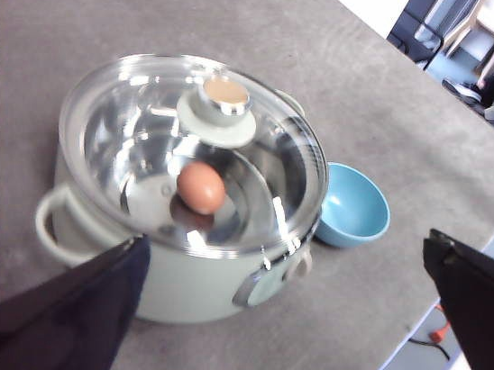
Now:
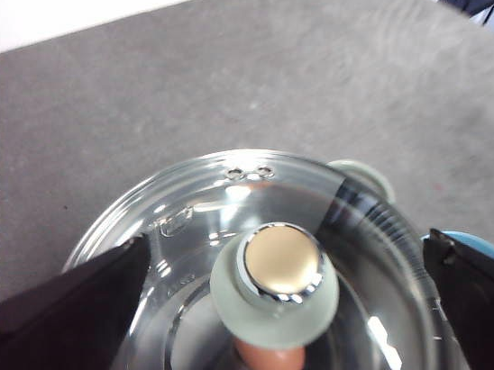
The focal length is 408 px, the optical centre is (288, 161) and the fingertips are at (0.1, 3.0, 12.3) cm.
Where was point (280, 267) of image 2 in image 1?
[224, 96]
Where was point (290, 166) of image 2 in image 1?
[238, 76]
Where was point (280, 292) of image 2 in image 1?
[222, 104]
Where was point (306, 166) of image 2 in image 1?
[250, 79]
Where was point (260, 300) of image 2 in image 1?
[208, 109]
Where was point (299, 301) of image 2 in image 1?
[230, 114]
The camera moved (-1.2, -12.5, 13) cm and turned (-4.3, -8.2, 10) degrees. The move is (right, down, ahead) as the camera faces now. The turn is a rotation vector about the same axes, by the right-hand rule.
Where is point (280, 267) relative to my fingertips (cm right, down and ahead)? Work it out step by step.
Match in image 1: (224, 96)
Lens distortion: small
Without the rotation = (224, 96) rotated by (4.3, 8.2, -10) degrees = (269, 73)
Parallax in y = 73 - 267 = -194 px
Pixels from centre = 73 - 161 = -88 px
Depth = (focal length * move down - pixels from centre * move ahead) / parallax = (408 * (-12.5) - (-88) * 13) / (-194) = (-5100 - (-1144)) / (-194) = -3956 / (-194) = 20.4 cm
Right of the camera = (x - centre x) * depth / focal length = (280 - 288) * 20.4 / 408 = -0.4 cm
Down from the camera = (y - centre y) * depth / focal length = (267 - 161) * 20.4 / 408 = 5.3 cm
From the fingertips = (right, down, depth) - fingertips = (-0.4, 5.3, 20.4) - (0.1, 3.0, 12.3) = (-0.5, 2.3, 8.1) cm
Between the fingers? no
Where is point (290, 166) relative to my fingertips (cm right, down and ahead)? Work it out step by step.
Match in image 1: (238, 76)
Lens distortion: small
Without the rotation = (238, 76) rotated by (4.3, 8.2, -10) degrees = (279, 50)
Parallax in y = 50 - 166 = -116 px
Pixels from centre = 50 - 161 = -111 px
Depth = (focal length * move down - pixels from centre * move ahead) / parallax = (408 * (-12.5) - (-111) * 13) / (-116) = (-5100 - (-1443)) / (-116) = -3657 / (-116) = 31.5 cm
Right of the camera = (x - centre x) * depth / focal length = (290 - 288) * 31.5 / 408 = 0.2 cm
Down from the camera = (y - centre y) * depth / focal length = (166 - 161) * 31.5 / 408 = 0.4 cm
From the fingertips = (right, down, depth) - fingertips = (0.2, 0.4, 31.5) - (0.1, 3.0, 12.3) = (0.1, -2.6, 19.2) cm
Between the fingers? no
